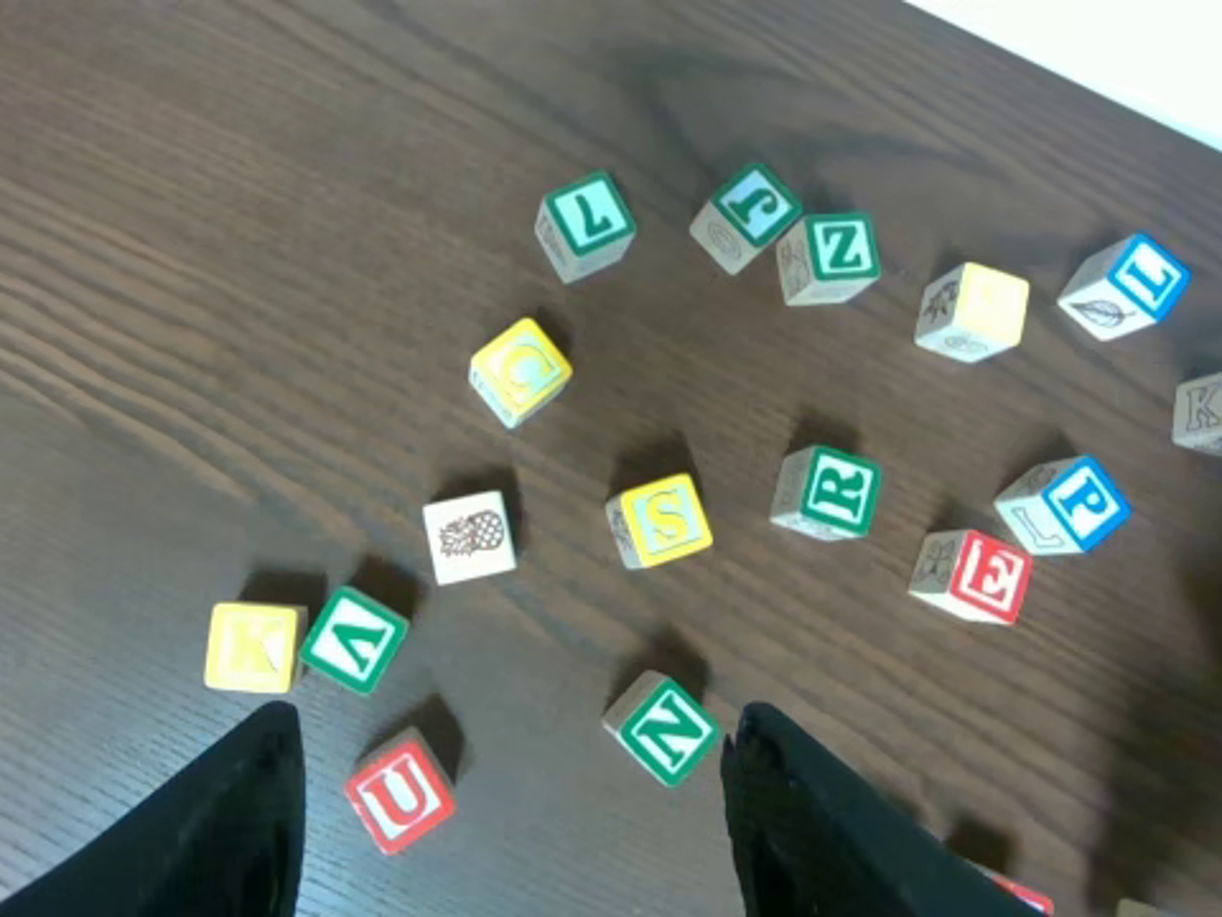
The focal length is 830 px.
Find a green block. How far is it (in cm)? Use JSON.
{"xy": [360, 632], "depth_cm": 30.3}
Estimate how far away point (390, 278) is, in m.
0.357
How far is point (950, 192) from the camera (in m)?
0.388
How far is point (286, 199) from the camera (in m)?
0.358
